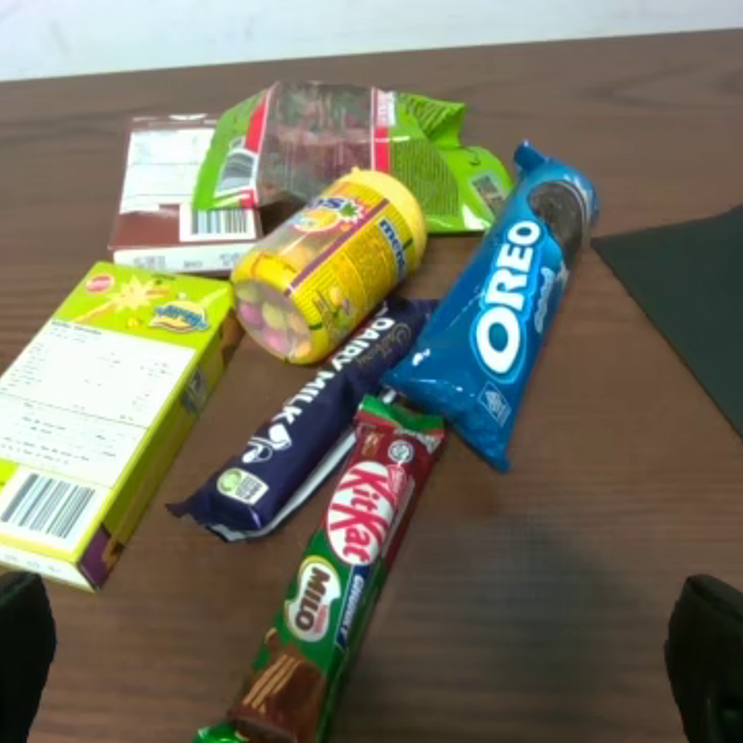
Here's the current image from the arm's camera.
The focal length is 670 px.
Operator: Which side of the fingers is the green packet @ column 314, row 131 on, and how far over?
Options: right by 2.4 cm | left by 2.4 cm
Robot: left by 2.4 cm
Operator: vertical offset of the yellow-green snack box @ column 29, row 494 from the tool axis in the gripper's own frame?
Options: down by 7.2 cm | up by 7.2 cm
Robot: down by 7.2 cm
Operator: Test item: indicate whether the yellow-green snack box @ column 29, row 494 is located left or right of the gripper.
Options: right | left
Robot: left
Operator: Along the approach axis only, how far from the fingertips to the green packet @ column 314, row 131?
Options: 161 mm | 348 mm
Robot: 348 mm
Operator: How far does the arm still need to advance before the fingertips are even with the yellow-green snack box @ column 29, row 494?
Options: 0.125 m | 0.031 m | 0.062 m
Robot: 0.125 m
